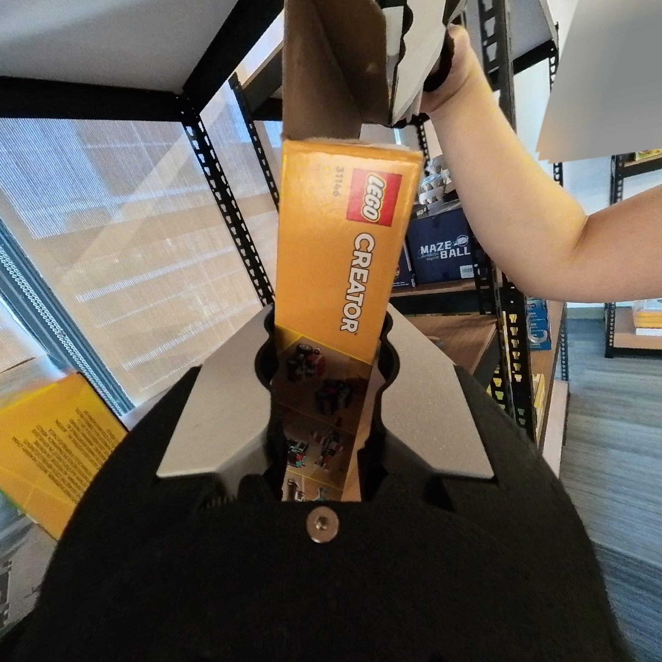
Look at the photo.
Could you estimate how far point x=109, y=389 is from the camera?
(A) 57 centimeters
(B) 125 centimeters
A
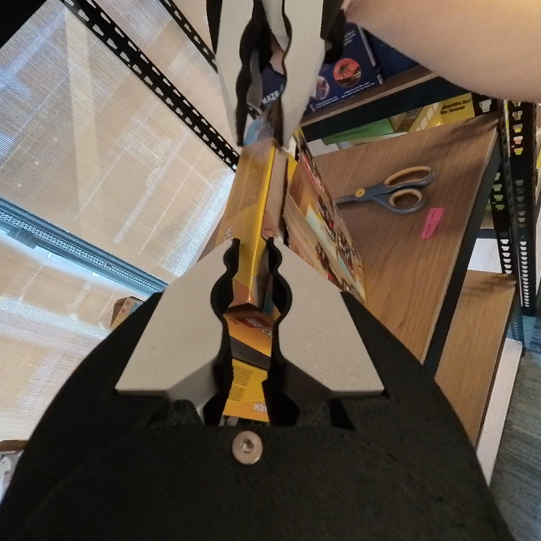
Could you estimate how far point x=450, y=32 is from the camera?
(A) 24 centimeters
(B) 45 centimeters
A
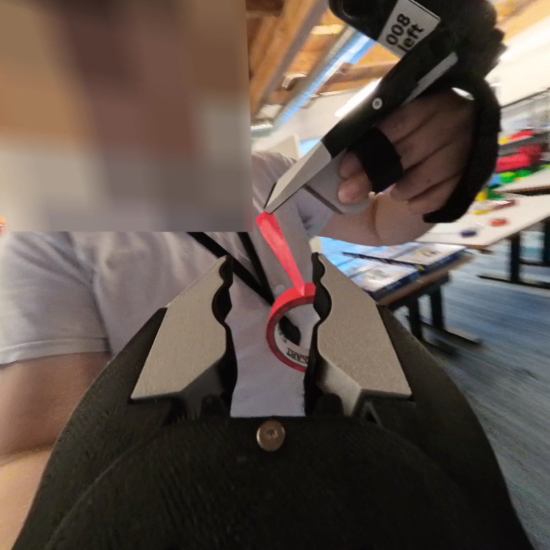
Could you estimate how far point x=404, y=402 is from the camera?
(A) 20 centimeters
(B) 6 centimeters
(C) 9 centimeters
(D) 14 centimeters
B
